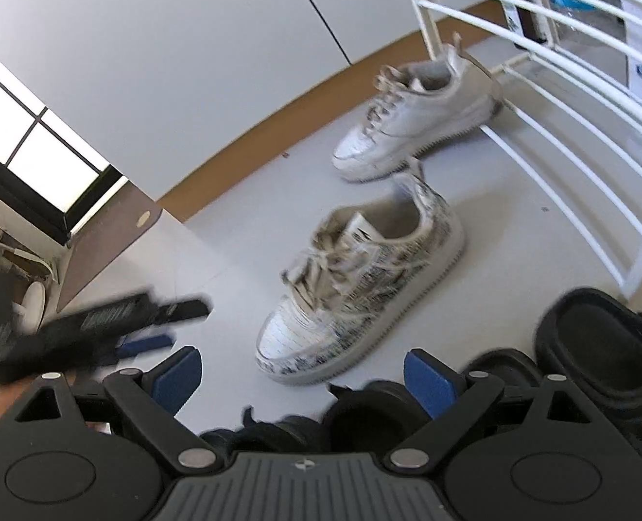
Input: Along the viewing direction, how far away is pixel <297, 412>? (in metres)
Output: 0.368 m
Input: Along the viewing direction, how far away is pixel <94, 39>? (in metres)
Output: 0.431 m
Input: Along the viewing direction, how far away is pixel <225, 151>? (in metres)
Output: 0.662 m
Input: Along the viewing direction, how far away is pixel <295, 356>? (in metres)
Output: 0.376 m
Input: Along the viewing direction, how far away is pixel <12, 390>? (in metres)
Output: 0.154 m
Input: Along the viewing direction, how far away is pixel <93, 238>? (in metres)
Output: 1.024 m
